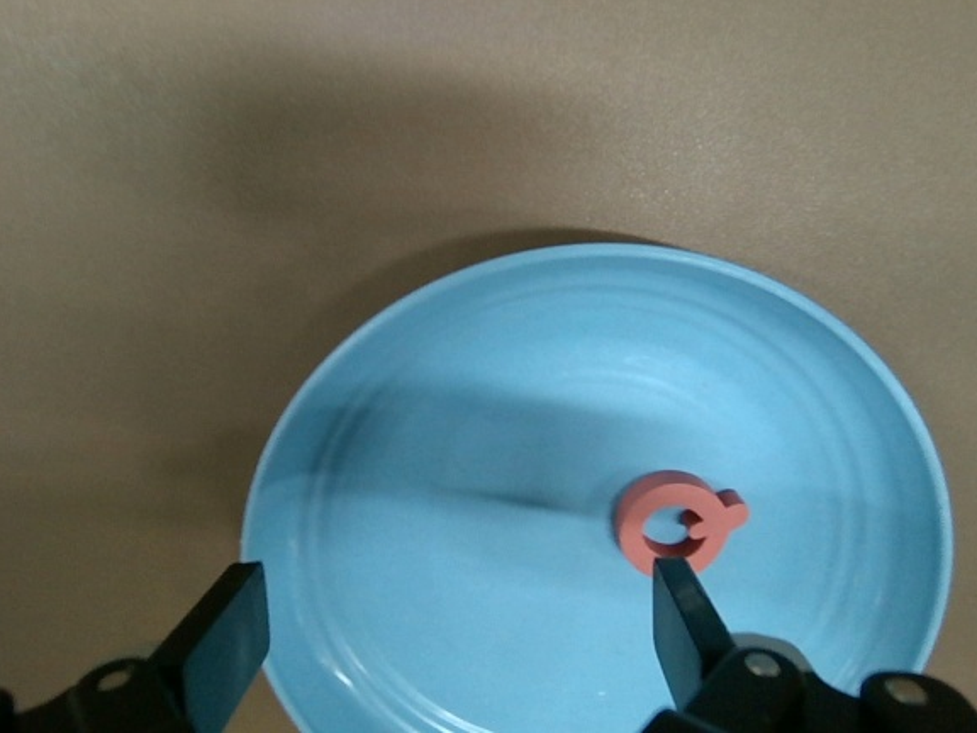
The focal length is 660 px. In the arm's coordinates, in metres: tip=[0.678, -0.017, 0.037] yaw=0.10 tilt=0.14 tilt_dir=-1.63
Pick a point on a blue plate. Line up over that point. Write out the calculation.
Blue plate: at (468, 426)
Spot straight below the gripper: (469, 498)
Offset right in the picture ~ 0.001 m
Offset up in the picture ~ 0.024 m
Picture right, in the arm's axes = (cos(yaw), sin(yaw)) = (cos(0.10), sin(0.10)) = (0.995, 0.100)
Picture up, in the arm's axes = (-sin(yaw), cos(yaw)) = (-0.100, 0.995)
Move = offset right * picture right + offset up * picture up = 0.001 * (0.995, 0.100) + 0.024 * (-0.100, 0.995) = (-0.001, 0.024) m
Goal = tip + move = (0.678, -0.017) + (-0.001, 0.024) = (0.677, 0.007) m
Distance to move = sqrt((-0.001)**2 + 0.024**2) = 0.024 m
Already lined up (within 0.02 m)? 0.024 >= 0.02, so no
